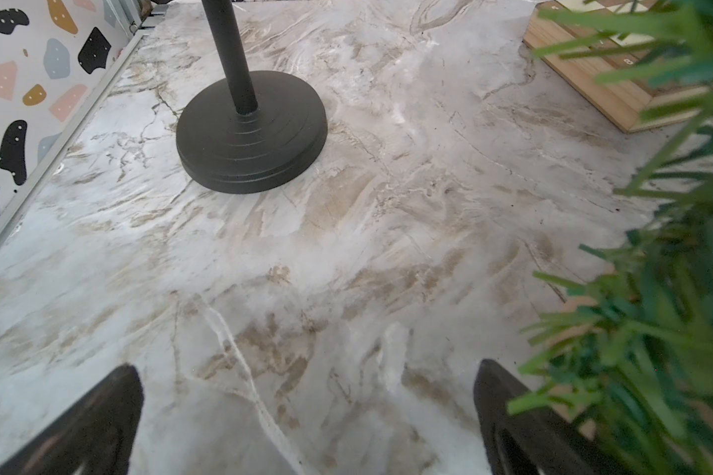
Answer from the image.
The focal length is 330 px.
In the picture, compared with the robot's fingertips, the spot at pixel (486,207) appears higher.
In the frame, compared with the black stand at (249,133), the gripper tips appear lower.
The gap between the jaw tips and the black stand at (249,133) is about 175 millimetres.
